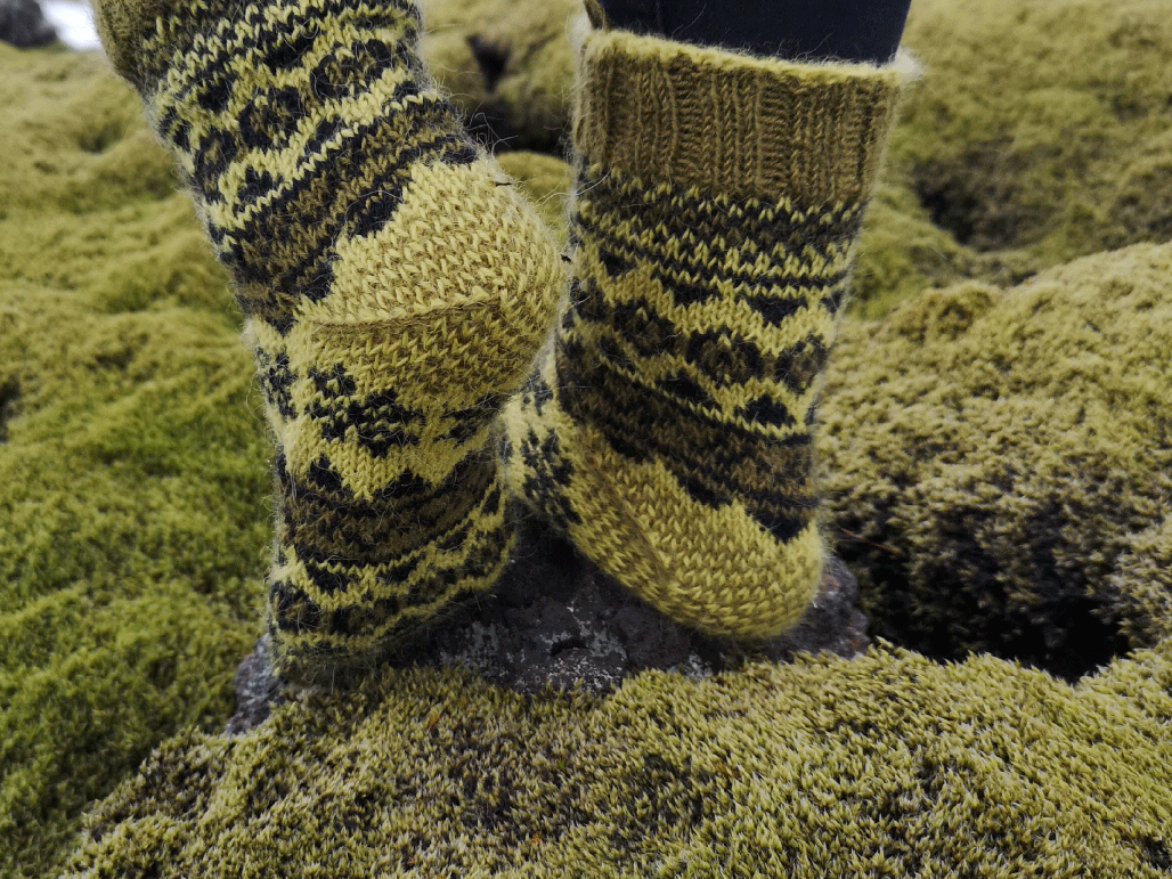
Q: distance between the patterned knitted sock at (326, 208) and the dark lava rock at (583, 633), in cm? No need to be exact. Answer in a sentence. Between the patterned knitted sock at (326, 208) and the dark lava rock at (583, 633), the distance is 22 cm.
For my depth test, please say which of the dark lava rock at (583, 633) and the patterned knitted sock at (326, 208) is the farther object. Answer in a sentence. Depth comparison of the dark lava rock at (583, 633) and the patterned knitted sock at (326, 208): the farther is the dark lava rock.
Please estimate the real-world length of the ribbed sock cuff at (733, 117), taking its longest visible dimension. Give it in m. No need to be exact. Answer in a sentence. At full length, the ribbed sock cuff at (733, 117) measures close to 0.11 m.
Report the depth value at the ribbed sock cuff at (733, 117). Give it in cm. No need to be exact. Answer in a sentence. The camera is separated from the ribbed sock cuff at (733, 117) by 39 cm.
